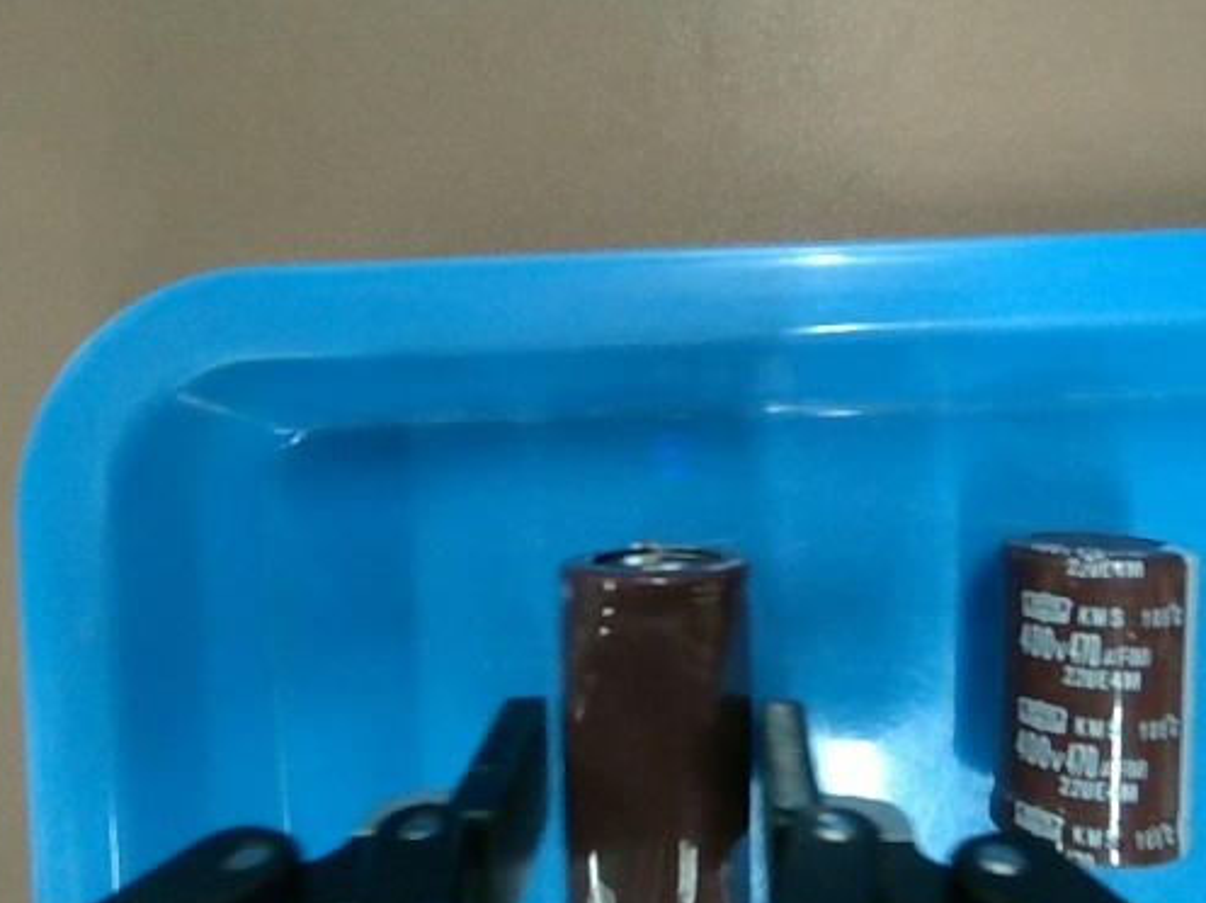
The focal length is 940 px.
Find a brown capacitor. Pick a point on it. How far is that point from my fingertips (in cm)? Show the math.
Where the fingertips would meet: at (650, 788), depth ≈ 16.4 cm
Brown capacitor: at (656, 763), depth ≈ 13.5 cm
Forward = object depth - fingertip depth = 13.5 - 16.4 = -2.9 cm
Right of the fingertips ≈ 0.3 cm
Down from the fingertips ≈ -1.5 cm
Straight-line distance = sqrt(forward^2 + right^2 + down^2) = sqrt((-2.9)^2 + 0.3^2 + (-1.5)^2) = 3.3 cm
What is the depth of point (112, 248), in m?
0.165
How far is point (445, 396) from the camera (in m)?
0.151
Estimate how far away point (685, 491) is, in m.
0.163
